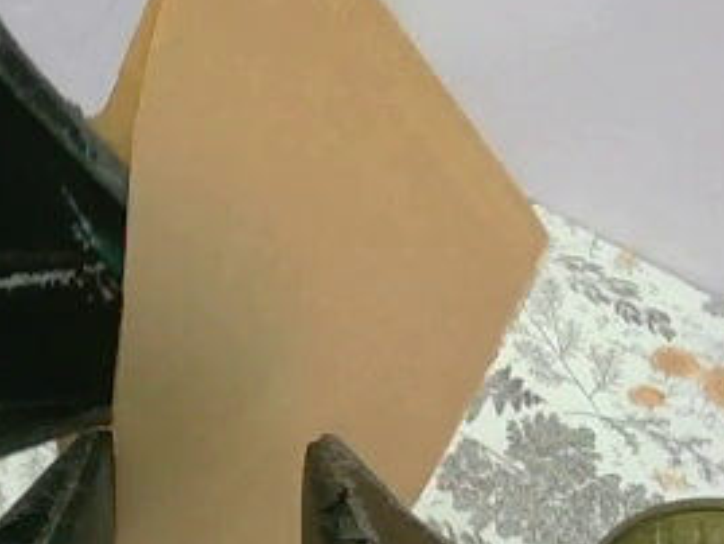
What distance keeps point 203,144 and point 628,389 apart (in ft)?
2.002

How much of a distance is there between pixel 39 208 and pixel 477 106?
2.463ft

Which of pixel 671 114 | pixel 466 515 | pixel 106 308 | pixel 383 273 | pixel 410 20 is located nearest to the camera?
pixel 106 308

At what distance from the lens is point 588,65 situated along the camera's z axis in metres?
0.760

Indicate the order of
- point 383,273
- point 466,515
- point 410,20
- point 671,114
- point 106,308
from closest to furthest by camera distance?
1. point 106,308
2. point 383,273
3. point 466,515
4. point 671,114
5. point 410,20

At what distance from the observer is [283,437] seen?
0.516 ft

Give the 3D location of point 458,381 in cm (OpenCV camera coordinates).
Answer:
(1.6, 1.8, 17.9)

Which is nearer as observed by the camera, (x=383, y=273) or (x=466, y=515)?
(x=383, y=273)

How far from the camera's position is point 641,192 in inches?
30.64

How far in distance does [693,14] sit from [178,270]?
611 mm

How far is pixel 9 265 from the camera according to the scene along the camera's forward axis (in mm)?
122

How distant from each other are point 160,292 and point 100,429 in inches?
0.84

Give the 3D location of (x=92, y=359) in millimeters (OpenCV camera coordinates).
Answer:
(-35, 12, 135)

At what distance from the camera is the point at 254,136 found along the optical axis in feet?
0.446

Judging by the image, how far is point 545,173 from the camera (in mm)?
838

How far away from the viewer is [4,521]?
0.106 m

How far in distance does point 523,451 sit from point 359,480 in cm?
55.6

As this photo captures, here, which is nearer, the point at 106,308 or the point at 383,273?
the point at 106,308

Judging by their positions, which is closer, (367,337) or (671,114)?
(367,337)

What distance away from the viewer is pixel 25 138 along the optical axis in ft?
0.381

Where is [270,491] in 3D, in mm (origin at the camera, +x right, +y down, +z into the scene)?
(-14, 34, 160)

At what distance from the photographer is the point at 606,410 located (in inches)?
27.17

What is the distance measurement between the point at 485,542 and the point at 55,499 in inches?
20.75
